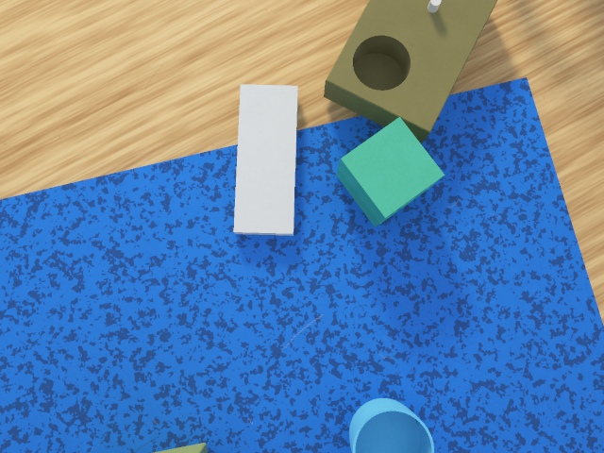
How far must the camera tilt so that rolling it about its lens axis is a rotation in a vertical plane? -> 82°.
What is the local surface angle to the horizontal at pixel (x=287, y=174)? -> 0°.
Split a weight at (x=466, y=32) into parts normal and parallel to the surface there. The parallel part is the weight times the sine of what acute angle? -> 0°.
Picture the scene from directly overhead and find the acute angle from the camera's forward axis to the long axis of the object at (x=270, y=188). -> 3°.
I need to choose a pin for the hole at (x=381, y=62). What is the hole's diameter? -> 28 millimeters.
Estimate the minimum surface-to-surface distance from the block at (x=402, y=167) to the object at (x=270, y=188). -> 21 millimeters.
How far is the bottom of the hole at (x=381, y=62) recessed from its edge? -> 19 millimeters.
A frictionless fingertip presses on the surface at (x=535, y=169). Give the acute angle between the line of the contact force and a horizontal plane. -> 90°.
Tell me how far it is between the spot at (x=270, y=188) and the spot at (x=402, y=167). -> 66 millimeters.
